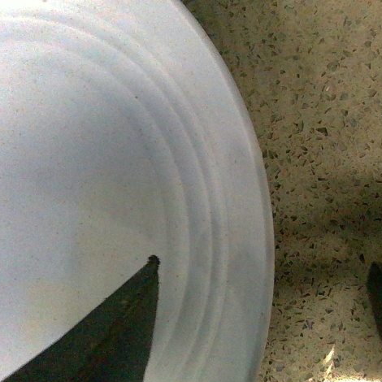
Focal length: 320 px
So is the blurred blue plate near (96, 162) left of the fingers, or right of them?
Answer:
left
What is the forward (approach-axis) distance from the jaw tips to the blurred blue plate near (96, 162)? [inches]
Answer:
about 1.3 inches
